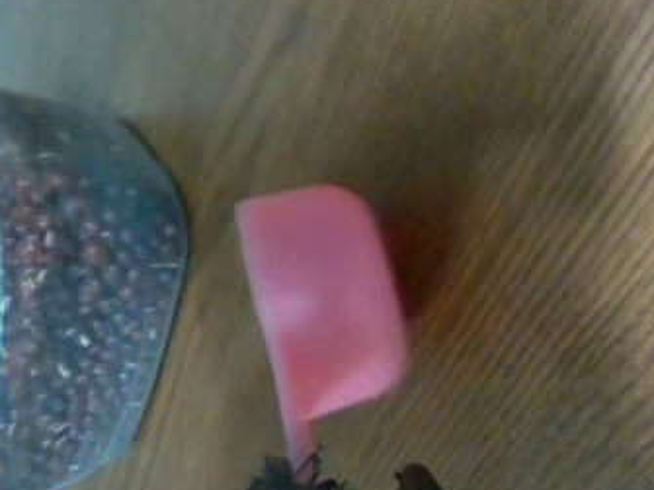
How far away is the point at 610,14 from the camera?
105mm

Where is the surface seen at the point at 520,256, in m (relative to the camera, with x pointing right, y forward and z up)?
(0.038, 0.121, -0.002)

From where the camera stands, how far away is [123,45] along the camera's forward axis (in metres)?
0.227

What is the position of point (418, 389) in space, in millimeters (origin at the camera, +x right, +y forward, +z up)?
(21, 143, -33)

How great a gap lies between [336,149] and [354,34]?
27 millimetres

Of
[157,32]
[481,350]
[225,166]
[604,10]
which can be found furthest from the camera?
[157,32]

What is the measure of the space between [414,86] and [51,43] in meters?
0.199

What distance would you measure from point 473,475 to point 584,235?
0.058m

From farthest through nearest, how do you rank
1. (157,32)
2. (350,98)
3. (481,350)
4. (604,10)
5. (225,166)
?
(157,32) > (225,166) > (350,98) > (481,350) > (604,10)

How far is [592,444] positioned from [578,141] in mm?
55

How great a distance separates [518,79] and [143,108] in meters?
0.143

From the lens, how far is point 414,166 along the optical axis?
0.139 meters

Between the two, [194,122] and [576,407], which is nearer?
[576,407]

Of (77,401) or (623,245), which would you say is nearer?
(623,245)

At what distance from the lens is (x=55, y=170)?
6.80 inches

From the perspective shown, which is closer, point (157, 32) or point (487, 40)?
point (487, 40)

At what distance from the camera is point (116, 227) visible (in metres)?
0.183

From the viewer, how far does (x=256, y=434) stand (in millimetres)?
190

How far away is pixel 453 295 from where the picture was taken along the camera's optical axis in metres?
0.133

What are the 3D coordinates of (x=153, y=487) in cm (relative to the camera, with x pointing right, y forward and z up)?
(-6.6, 24.3, -9.3)

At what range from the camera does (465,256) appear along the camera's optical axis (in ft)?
0.428

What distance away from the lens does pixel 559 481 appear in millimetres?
120

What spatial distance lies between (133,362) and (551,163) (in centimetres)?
14.9
